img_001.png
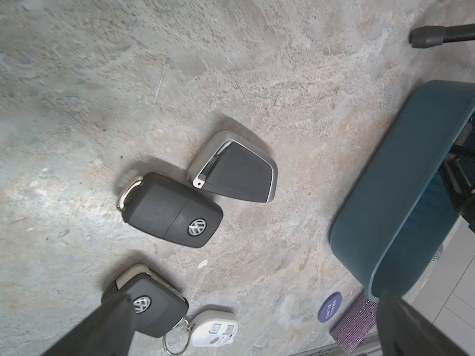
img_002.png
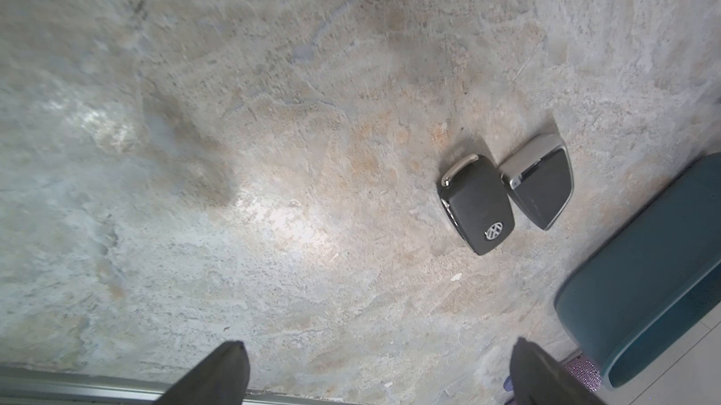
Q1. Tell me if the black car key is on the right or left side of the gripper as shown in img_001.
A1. Left.

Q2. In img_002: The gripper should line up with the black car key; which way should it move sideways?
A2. Right.

